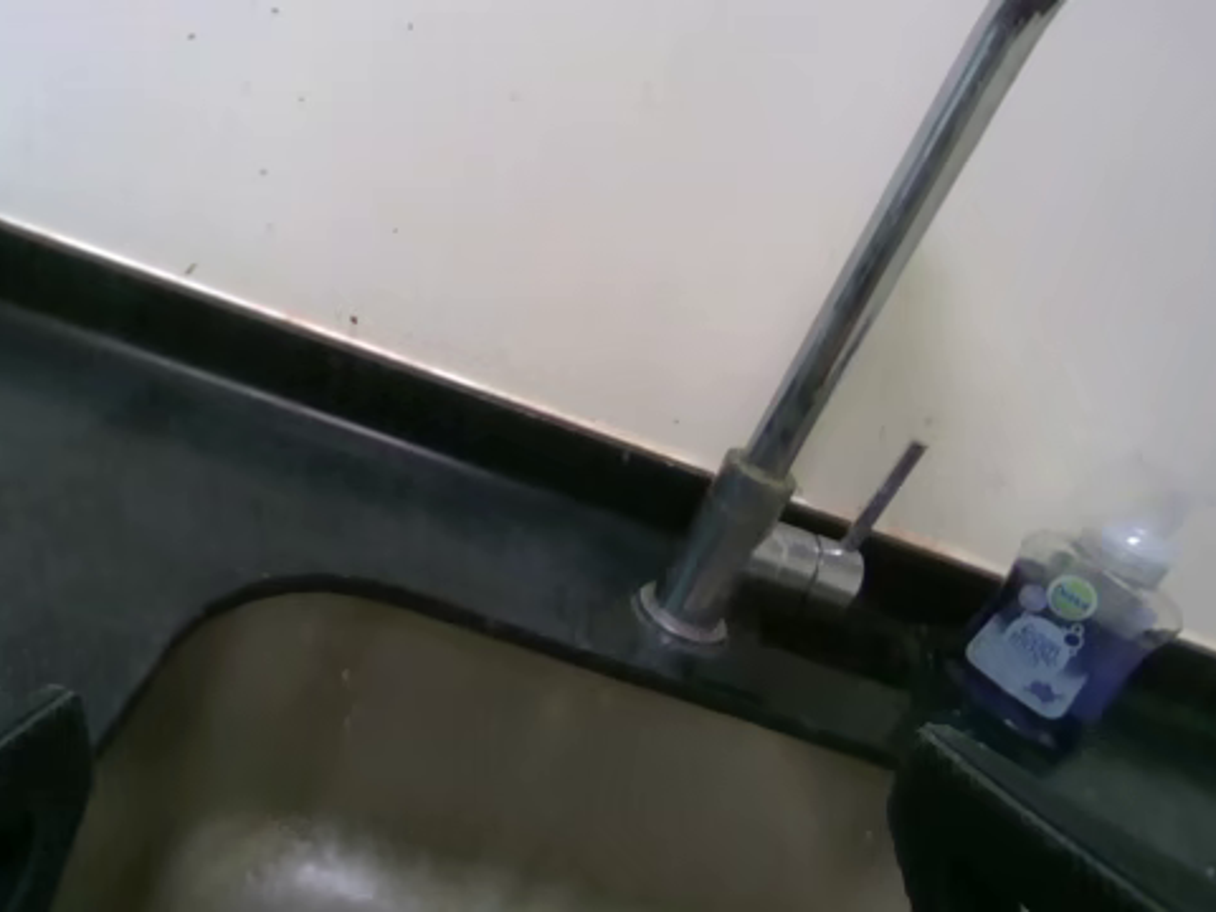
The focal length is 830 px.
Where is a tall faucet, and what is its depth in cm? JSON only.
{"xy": [738, 540], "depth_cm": 41.7}
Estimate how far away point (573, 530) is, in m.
0.491
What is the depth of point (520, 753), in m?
0.419
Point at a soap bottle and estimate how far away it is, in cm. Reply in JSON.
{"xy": [1077, 619], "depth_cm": 47.1}
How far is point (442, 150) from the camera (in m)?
0.455
